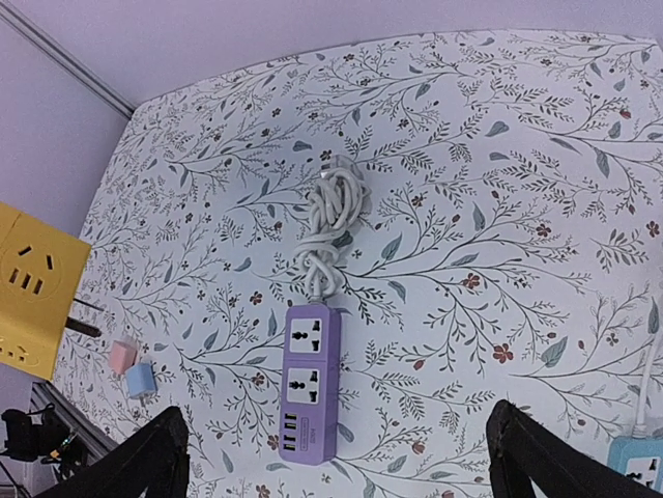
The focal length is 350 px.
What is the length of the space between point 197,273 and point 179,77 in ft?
1.571

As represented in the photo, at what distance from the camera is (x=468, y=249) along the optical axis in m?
0.334

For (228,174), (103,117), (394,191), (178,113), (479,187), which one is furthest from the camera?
(103,117)

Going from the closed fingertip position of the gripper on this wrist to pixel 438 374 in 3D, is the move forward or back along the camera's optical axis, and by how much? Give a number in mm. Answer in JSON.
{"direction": "forward", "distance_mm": 211}

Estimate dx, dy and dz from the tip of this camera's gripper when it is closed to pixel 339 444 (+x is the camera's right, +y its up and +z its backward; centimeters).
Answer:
(0.5, -14.2, -22.1)

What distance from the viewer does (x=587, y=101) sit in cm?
32.7

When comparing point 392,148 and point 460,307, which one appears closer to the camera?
point 460,307

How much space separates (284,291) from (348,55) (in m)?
0.381

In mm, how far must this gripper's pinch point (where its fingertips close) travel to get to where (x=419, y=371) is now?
241

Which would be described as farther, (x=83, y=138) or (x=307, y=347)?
(x=83, y=138)

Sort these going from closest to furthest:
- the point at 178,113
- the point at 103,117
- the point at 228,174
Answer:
the point at 228,174, the point at 178,113, the point at 103,117

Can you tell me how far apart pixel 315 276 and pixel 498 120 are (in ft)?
0.914

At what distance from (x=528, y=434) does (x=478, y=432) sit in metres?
0.247

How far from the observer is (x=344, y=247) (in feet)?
1.282

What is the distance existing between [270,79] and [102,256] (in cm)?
46.8

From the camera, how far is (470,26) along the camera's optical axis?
429 millimetres

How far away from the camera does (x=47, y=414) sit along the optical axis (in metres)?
0.490

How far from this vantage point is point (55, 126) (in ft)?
2.035

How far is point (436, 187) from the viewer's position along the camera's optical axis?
1.220 ft

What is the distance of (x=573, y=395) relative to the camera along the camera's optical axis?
245mm

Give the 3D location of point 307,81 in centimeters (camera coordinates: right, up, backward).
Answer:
(-4.1, 26.4, -52.4)

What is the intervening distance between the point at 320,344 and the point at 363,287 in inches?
2.99

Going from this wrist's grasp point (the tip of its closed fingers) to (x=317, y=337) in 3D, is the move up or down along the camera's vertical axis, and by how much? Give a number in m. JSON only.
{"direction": "down", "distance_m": 0.034}

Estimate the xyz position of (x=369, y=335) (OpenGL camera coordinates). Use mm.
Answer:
(36, -88, -344)

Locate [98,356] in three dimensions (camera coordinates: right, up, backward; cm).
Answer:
(-40.9, -19.1, -50.5)

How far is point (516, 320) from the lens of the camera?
29.2 cm

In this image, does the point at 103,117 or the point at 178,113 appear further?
the point at 103,117
